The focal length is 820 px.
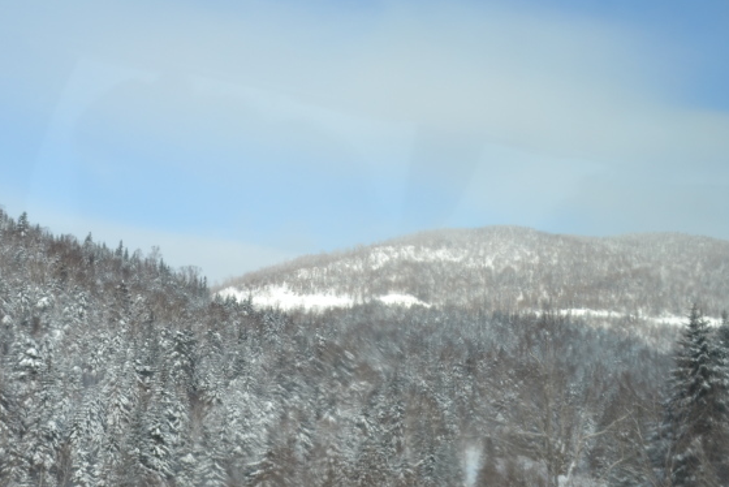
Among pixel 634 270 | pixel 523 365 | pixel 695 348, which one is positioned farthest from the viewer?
pixel 634 270

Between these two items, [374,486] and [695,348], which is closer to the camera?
[695,348]

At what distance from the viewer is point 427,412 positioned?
59.0 m

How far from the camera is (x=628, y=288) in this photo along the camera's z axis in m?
61.4

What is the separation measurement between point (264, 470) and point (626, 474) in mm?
33602

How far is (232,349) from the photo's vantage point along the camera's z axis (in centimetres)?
7970

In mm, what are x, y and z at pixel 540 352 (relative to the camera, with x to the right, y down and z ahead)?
(4764, 2950, 22996)

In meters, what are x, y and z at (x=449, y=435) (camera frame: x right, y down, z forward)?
(5.44, 12.48, 54.71)

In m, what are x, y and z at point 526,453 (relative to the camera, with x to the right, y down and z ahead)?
(2.97, 3.89, 15.71)

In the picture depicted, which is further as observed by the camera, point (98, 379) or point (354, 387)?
point (354, 387)

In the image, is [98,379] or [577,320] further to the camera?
[577,320]

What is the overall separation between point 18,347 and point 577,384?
146 ft

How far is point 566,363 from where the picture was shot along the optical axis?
27180 millimetres

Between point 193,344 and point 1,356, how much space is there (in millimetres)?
23043

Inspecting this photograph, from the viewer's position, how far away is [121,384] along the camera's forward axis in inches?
2134

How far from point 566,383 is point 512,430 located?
2784mm

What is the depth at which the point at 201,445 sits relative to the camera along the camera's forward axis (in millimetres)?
54068

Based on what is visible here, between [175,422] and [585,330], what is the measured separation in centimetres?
3129

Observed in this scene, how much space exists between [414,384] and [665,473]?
50.3m

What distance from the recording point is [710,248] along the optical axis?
32.2 meters

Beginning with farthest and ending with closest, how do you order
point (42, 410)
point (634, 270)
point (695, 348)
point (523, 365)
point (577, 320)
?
point (577, 320) > point (634, 270) > point (42, 410) > point (523, 365) > point (695, 348)

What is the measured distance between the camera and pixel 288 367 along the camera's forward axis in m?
77.7

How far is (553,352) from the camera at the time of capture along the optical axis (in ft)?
85.6
